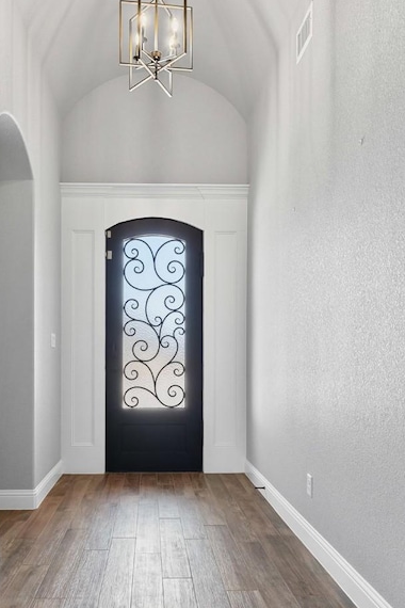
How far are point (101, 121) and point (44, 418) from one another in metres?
2.69

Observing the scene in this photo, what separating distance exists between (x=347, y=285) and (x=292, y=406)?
4.01 ft

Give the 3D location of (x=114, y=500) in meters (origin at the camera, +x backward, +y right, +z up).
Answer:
(-4.60, -0.62, -1.39)

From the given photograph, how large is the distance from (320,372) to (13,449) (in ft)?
7.07

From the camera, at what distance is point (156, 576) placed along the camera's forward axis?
302 cm

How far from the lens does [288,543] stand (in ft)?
11.8

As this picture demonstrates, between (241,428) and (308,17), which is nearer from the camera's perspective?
(308,17)

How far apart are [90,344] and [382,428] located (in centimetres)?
361

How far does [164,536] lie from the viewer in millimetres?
3708

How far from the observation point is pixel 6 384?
4305 millimetres

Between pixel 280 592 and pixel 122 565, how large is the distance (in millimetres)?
810

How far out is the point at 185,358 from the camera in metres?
5.81

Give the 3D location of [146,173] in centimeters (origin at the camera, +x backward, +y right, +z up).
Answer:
(-593, -49, 112)

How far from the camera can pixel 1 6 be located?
11.8 feet

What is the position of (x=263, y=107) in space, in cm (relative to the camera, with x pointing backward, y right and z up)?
(-520, 45, 145)

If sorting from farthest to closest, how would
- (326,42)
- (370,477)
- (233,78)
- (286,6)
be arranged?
(233,78) > (286,6) > (326,42) > (370,477)

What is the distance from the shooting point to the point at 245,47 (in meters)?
5.03

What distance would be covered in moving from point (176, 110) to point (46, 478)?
10.9 feet

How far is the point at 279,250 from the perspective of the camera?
4511mm

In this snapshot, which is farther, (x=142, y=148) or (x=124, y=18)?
(x=142, y=148)

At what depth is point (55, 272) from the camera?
5.45 meters

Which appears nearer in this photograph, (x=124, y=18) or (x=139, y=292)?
(x=124, y=18)

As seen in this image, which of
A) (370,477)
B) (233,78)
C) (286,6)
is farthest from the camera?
(233,78)
